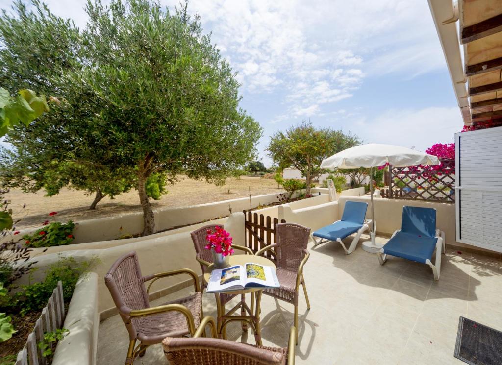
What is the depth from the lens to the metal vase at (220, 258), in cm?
247.7
